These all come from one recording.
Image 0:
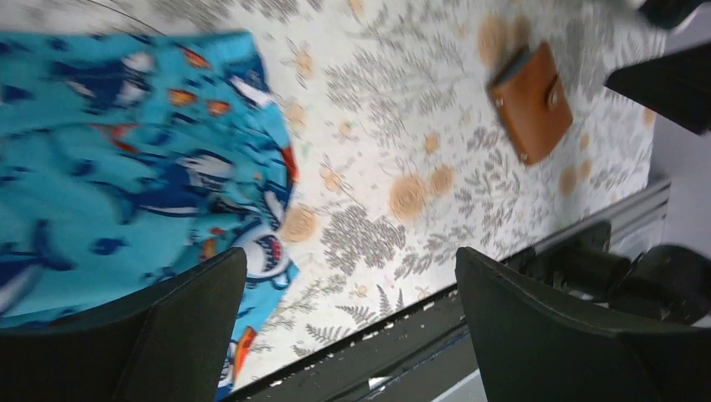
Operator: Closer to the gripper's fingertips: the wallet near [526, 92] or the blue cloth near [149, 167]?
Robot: the blue cloth
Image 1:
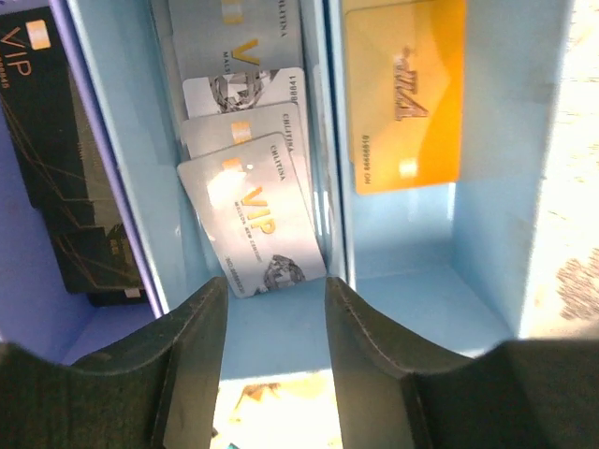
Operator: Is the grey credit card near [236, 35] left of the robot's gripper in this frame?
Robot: yes
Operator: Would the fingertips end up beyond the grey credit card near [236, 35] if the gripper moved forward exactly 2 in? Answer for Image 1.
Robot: no
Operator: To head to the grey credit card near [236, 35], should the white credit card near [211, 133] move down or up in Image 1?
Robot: up
